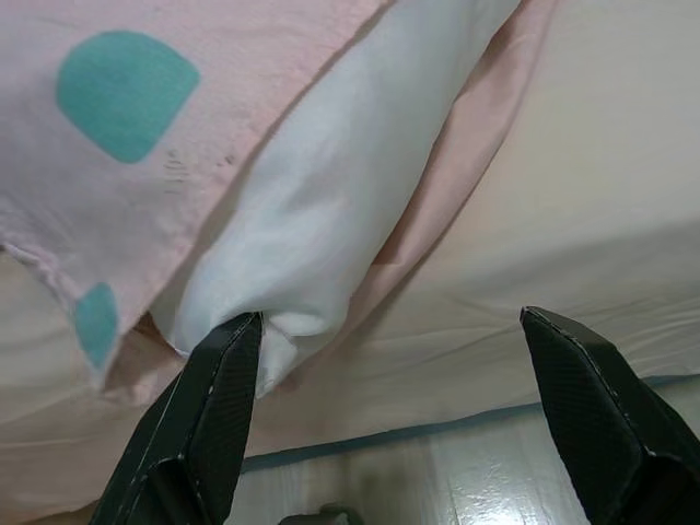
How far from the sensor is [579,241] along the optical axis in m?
0.23

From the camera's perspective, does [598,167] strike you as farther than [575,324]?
Yes

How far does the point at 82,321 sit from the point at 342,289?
0.233 ft

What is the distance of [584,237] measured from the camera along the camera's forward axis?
0.23m

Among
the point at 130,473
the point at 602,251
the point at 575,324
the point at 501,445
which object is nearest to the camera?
the point at 130,473

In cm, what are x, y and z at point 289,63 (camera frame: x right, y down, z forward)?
(-1.6, -5.1, 11.8)

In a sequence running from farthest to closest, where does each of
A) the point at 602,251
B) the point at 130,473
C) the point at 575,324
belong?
the point at 602,251 > the point at 575,324 > the point at 130,473

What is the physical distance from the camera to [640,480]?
0.225 ft

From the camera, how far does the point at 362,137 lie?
12.0 centimetres

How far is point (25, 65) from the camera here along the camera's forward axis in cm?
11.6

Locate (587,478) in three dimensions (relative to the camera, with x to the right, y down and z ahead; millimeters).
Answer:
(45, 42, 82)

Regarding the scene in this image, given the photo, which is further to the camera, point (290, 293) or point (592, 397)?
point (290, 293)

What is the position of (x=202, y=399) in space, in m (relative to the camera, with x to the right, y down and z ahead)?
(-0.025, 0.025, 0.076)

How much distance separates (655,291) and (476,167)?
5.28 inches

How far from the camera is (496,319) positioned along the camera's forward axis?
0.26 metres

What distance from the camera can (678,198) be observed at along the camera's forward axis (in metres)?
0.23

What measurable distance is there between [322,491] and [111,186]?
0.56 metres

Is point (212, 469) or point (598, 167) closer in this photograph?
point (212, 469)

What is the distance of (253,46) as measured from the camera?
4.71 inches

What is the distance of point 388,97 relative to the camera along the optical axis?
12.9 cm

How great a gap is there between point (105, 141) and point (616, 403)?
125 mm

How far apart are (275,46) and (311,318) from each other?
0.07 meters
